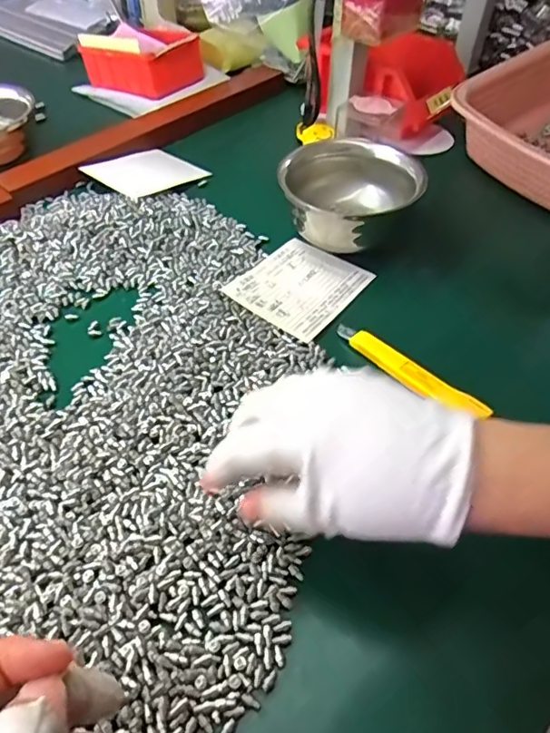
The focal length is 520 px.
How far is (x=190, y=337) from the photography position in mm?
400

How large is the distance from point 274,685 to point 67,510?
0.500 ft

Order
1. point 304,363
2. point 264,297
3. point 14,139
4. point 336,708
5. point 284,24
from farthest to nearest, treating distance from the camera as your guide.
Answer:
point 284,24 → point 14,139 → point 264,297 → point 304,363 → point 336,708

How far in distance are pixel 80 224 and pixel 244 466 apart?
333mm

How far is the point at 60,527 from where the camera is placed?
0.304 m

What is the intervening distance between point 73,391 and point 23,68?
2.227ft

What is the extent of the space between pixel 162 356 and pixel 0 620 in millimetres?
191

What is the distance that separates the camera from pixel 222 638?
268 millimetres

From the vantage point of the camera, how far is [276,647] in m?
0.267

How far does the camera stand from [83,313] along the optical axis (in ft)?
1.418

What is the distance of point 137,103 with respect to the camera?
64.9 centimetres

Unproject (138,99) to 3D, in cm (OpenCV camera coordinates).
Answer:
(-17.0, -33.3, 64.7)

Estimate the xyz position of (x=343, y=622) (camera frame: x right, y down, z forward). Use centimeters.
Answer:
(3.7, 13.9, 28.2)

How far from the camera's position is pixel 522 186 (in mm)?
525

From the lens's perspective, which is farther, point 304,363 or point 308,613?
point 304,363

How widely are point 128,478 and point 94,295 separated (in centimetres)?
18.7

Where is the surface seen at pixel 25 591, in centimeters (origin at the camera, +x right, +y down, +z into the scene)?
(-13.3, 12.0, 27.8)

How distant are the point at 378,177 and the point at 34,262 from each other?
32.0 centimetres

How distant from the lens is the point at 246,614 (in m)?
0.275

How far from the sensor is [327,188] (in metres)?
0.484

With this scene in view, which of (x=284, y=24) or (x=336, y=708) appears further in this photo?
(x=284, y=24)

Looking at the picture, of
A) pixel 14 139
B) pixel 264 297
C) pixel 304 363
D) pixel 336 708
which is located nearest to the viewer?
pixel 336 708

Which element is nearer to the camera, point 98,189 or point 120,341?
point 120,341
